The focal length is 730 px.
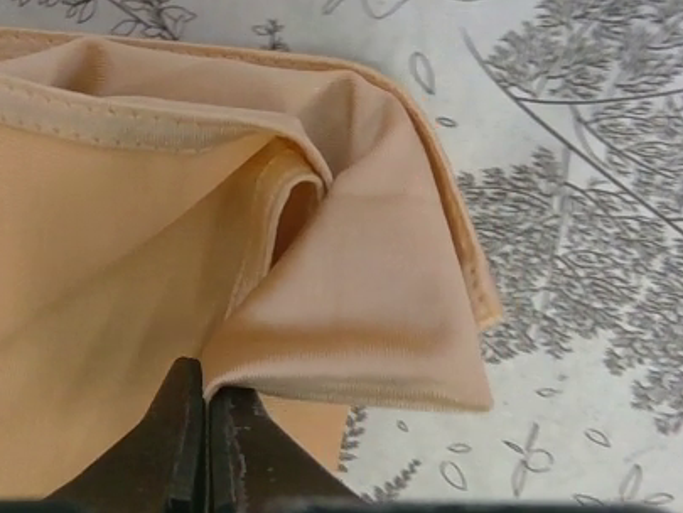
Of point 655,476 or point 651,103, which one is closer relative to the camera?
point 651,103

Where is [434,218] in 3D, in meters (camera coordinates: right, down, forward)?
(0.016, -0.007, 0.143)

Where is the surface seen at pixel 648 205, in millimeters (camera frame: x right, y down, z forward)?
(64, -11, 170)

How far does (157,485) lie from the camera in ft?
0.26

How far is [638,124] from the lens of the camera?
16.3 cm

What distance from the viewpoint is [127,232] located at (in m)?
0.14

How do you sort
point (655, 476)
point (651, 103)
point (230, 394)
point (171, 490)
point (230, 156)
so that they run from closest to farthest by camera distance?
1. point (171, 490)
2. point (230, 394)
3. point (230, 156)
4. point (651, 103)
5. point (655, 476)

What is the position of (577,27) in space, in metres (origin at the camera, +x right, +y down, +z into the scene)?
(0.045, -0.045, 0.155)

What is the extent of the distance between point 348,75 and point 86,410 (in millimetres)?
92

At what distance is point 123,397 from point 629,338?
11.7 cm

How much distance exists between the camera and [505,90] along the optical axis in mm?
157

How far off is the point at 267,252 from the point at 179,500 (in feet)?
0.22

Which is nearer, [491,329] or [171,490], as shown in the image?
[171,490]

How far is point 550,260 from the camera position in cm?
17.1

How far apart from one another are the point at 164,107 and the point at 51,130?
0.89 inches

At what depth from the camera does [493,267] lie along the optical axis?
170 mm

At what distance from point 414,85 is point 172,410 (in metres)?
0.08

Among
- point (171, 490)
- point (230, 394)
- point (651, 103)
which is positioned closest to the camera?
point (171, 490)

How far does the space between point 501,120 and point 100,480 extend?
112 millimetres

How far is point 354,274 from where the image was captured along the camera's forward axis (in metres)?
0.14

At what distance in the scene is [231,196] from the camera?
14.1 cm

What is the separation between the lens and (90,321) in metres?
0.15
